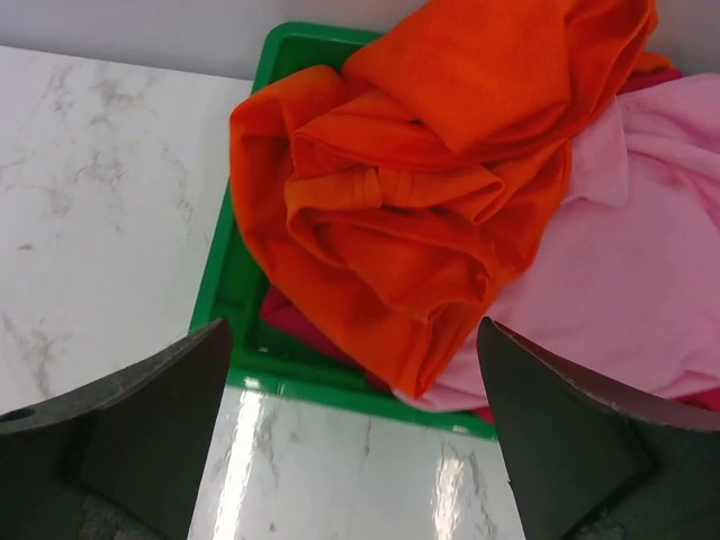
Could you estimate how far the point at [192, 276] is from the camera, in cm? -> 33.8
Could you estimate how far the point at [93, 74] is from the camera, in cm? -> 37.6
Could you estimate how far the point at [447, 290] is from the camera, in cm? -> 20.8
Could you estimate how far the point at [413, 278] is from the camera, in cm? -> 21.9
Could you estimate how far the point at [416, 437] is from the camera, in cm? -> 30.8
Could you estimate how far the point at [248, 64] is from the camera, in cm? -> 36.1
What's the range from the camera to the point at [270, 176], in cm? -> 28.1
